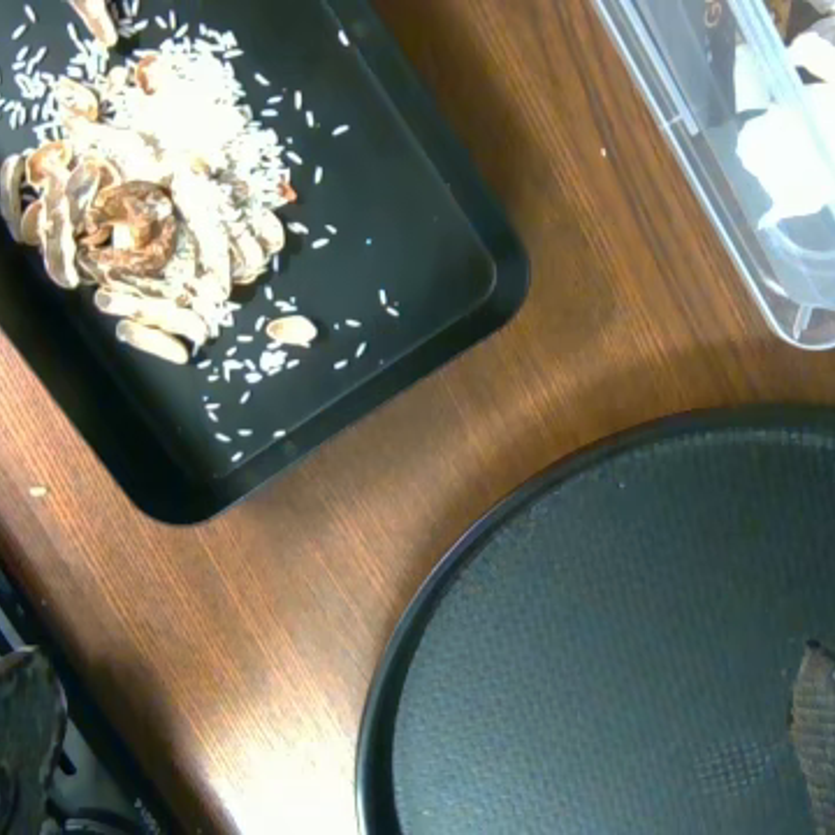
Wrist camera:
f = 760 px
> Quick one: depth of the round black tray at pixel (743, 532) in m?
0.345 m.
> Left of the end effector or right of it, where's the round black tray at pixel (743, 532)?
Right.
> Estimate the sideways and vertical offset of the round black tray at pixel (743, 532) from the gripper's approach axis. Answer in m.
Right 0.142 m and down 0.126 m.
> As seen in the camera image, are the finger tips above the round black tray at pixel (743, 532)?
No.
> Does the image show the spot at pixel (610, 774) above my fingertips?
No.
